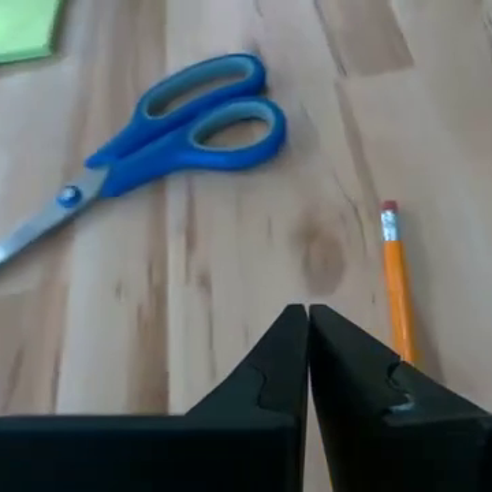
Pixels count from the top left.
**Question:** Someone behind the camera is looking at the pencil at (395, 252). Which way should they turn their head to see the blue-handled scissors at (157, 148), right or left?
**Answer:** Left

**Question:** Shifting the gripper to the camera's right: is that moving closer to the blue-handled scissors at (157, 148)?
**Answer:** No

